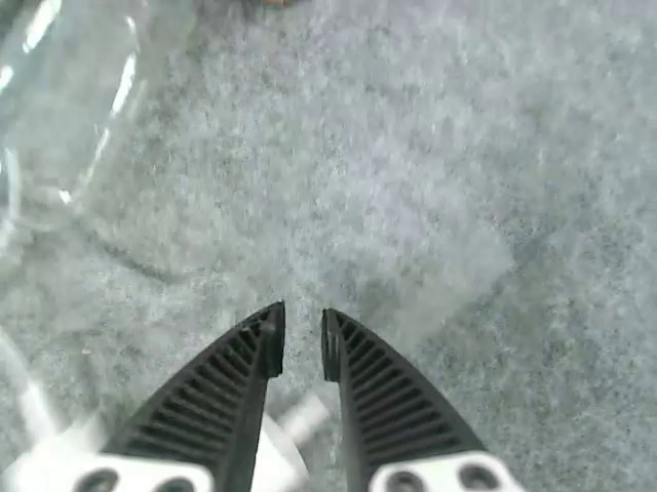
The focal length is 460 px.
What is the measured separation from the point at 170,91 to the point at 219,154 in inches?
1.23

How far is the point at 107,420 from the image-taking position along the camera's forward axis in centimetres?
15.9

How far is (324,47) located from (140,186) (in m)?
0.090

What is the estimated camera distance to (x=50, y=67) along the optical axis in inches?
6.96

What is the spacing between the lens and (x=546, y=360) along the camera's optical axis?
0.564 feet

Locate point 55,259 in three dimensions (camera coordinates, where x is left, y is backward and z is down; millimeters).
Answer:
(101, -166, 5)

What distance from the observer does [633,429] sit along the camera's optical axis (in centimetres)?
17.0

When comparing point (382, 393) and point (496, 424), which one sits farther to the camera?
point (496, 424)

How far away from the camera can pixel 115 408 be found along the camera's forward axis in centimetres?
15.9

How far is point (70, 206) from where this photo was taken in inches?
6.66

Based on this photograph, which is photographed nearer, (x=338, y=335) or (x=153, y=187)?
(x=338, y=335)

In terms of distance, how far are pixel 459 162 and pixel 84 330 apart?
0.152m

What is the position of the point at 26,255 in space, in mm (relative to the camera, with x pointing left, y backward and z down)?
(111, -165, 3)

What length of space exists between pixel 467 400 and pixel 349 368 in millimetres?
79

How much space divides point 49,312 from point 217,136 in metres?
0.086

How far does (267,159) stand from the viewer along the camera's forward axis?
178 mm

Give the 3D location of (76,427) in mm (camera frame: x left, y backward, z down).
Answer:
(89, -157, 61)

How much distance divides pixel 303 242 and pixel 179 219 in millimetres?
47

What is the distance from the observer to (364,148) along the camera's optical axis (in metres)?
0.181

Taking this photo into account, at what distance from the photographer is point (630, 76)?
0.639ft
